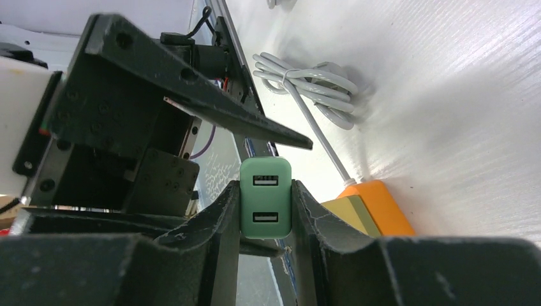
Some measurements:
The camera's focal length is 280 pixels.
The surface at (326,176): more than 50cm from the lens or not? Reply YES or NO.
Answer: NO
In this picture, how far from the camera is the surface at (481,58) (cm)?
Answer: 16.7cm
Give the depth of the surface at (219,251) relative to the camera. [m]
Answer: 0.070m
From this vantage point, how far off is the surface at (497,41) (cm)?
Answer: 16.0cm
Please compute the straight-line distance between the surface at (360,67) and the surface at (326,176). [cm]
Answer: 12.1cm
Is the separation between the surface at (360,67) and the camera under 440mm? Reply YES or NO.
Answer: YES
